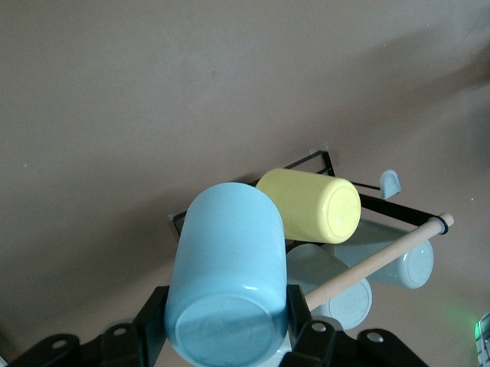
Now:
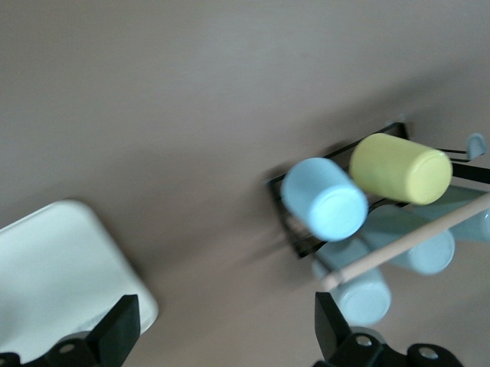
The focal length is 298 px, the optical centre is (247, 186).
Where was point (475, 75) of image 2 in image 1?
[396, 106]
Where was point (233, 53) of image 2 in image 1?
[128, 64]
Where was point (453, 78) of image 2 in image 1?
[376, 107]
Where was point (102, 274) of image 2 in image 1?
out of view
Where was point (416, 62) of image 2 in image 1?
[339, 88]
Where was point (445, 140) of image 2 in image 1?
[371, 170]
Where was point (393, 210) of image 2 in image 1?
[310, 252]
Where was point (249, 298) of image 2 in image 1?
hidden
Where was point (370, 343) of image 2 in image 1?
on the gripper
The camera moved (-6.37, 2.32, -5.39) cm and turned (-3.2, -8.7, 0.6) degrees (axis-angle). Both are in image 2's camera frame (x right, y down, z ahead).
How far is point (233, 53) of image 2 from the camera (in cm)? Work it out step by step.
Match in image 1: (128, 64)
Lens distortion: small
Corrected for the turn = (128, 64) rotated by (3.2, 8.7, -0.6) degrees = (174, 51)
Disparity in x = 174 − 233 = -59 px
Pixels from centre = 174 − 247 = -73 px
Depth = (focal length × move right − pixels from centre × move ahead) ÷ disparity = (298 × (-6.37) − (-73) × (-5.39)) ÷ (-59) = (-1898.26 − 393.47) ÷ (-59) = -2291.73 ÷ (-59) = 38.8 cm
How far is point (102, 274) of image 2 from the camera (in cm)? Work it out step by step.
Match in image 1: out of view, so can't triangulate
Depth by eye ≈ 40.9 cm
